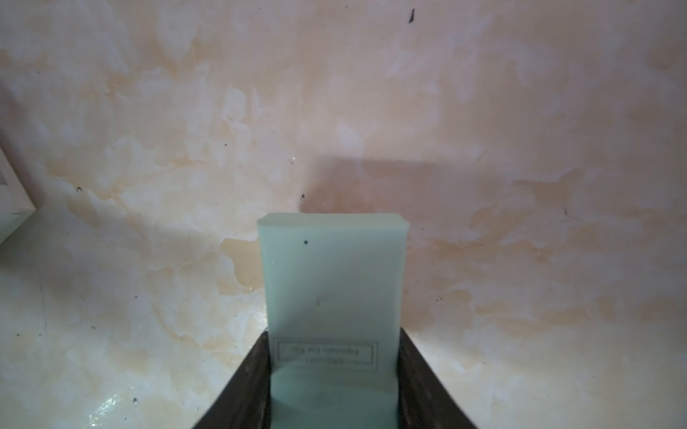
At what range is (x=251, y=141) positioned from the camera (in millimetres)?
131

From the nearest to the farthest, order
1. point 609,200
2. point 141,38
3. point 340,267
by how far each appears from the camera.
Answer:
point 340,267
point 609,200
point 141,38

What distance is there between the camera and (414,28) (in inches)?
4.61

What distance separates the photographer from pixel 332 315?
0.08 metres

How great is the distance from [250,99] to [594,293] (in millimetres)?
191

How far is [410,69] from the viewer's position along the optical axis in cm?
11.8

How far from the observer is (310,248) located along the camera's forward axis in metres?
0.08

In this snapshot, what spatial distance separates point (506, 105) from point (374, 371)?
0.12 metres

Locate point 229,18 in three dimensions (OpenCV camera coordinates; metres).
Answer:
(-0.056, -0.094, 0.129)

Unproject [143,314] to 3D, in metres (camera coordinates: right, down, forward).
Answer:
(-0.114, 0.061, 0.144)

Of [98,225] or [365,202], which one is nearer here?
[365,202]

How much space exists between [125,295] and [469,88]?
21.9cm

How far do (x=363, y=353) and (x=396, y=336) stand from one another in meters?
0.01

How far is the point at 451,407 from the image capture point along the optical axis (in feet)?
0.21

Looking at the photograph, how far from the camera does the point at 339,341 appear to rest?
0.266 ft

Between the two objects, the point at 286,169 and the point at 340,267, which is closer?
the point at 340,267

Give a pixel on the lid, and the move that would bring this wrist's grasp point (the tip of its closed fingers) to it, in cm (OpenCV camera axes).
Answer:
(331, 274), offset (-0.2, -3.0, -1.6)

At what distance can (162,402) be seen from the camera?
145mm
